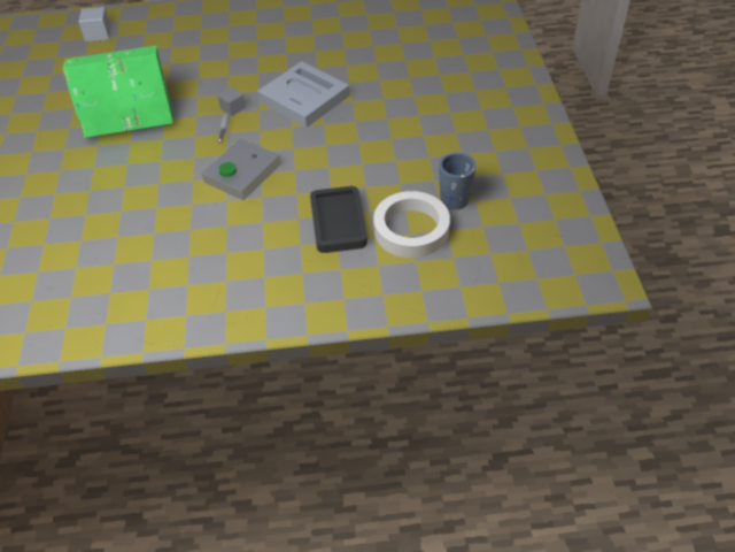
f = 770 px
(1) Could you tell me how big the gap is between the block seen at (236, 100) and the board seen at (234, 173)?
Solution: 0.081 m.
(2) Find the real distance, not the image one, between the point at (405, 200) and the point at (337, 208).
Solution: 0.099 m.
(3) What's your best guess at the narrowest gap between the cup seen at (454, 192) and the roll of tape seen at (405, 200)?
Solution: 0.012 m.
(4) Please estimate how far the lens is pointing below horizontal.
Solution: 50 degrees.
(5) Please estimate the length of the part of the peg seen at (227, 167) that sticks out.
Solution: 0.007 m.
